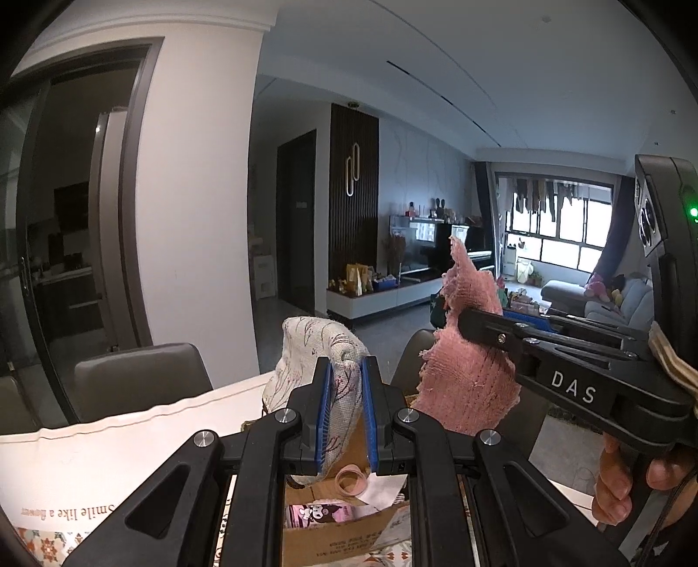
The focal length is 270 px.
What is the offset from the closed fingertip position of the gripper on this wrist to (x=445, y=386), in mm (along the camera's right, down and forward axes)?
(61, 20, 19)

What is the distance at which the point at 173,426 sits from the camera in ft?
1.346

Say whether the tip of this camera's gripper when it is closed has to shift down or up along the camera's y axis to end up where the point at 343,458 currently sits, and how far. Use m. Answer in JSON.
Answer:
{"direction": "down", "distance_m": 0.195}

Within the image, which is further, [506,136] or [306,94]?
[506,136]

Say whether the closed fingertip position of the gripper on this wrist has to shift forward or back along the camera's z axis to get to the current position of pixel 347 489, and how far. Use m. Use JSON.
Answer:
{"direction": "forward", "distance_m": 0.192}

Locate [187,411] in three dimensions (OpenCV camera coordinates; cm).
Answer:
(-33.6, 24.4, 46.3)

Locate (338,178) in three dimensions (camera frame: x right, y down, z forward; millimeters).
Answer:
(-73, -1176, 2490)

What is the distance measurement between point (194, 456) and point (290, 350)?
102mm

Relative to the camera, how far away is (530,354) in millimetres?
84

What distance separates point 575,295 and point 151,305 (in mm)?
4266

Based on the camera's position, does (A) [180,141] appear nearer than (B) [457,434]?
No

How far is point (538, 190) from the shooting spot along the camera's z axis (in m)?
3.749

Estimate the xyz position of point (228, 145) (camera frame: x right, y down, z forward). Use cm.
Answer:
(-59.6, -77.3, 111.3)

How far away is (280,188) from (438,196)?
7.425ft

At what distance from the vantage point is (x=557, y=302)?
2.795 metres

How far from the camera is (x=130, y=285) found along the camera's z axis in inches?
38.34

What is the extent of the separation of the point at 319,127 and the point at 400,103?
99.8 cm

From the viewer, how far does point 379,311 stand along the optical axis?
8.894 feet

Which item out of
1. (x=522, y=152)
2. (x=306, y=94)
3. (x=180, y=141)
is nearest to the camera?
(x=180, y=141)

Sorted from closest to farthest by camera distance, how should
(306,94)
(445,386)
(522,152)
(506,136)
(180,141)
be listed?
(445,386) → (180,141) → (306,94) → (506,136) → (522,152)

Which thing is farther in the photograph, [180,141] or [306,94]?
[306,94]

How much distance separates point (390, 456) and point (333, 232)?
2.633m

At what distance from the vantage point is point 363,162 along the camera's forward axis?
8.584ft

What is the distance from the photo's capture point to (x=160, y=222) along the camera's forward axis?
100.7 centimetres

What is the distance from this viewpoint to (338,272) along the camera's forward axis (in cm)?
277.0

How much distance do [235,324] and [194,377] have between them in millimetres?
897

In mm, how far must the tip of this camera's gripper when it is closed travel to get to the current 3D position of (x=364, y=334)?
2464
